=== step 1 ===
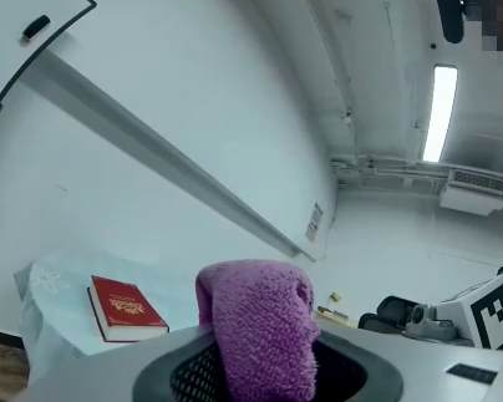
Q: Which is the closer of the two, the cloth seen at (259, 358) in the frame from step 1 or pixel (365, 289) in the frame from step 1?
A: cloth seen at (259, 358) in the frame from step 1
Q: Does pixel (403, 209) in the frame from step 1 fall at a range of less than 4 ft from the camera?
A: No
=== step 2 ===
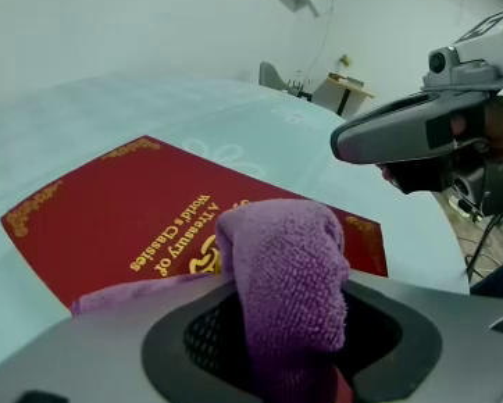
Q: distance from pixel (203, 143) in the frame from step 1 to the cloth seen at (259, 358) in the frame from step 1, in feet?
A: 4.2
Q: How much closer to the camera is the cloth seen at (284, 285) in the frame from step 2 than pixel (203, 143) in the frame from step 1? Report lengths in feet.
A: 3.8
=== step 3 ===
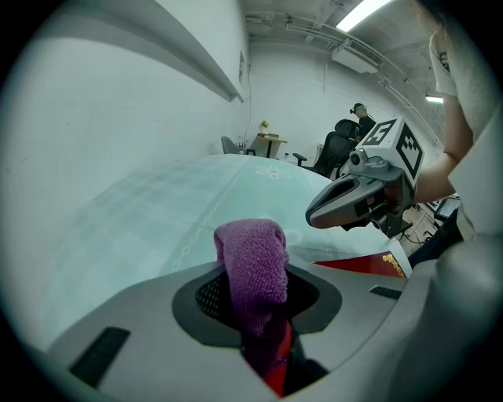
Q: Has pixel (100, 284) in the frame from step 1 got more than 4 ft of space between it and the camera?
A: No
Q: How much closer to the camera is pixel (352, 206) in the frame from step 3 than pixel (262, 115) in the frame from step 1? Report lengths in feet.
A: 5.0
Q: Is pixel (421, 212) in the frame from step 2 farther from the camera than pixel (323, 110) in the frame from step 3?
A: No
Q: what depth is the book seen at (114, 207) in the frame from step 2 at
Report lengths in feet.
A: 0.5
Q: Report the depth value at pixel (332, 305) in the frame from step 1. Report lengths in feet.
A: 8.5
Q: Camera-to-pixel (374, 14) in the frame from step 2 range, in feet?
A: 5.6
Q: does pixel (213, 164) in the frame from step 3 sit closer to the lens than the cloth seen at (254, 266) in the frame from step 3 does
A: No
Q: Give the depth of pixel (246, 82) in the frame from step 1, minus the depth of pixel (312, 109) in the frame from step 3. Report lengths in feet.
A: -2.4
